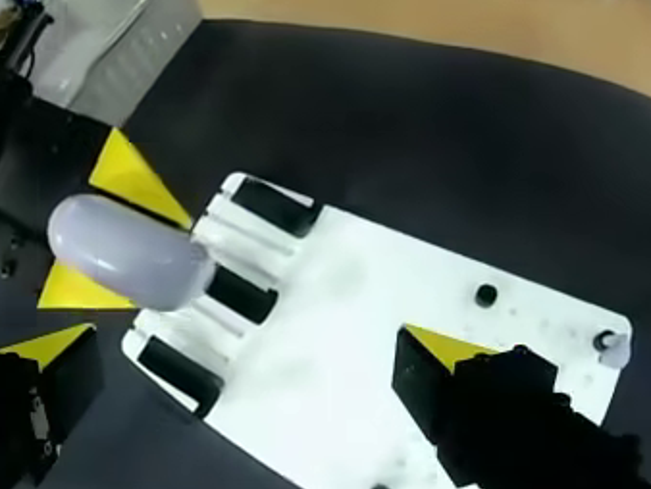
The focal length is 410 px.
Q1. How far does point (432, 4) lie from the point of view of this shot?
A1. 136.4 centimetres

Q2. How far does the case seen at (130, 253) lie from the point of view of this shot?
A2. 10.3 centimetres

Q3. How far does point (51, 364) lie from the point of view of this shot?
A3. 7.1 centimetres

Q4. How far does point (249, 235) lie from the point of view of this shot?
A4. 27.4 centimetres

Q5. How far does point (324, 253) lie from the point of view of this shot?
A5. 25.7 centimetres

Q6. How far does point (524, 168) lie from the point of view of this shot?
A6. 25.2 centimetres

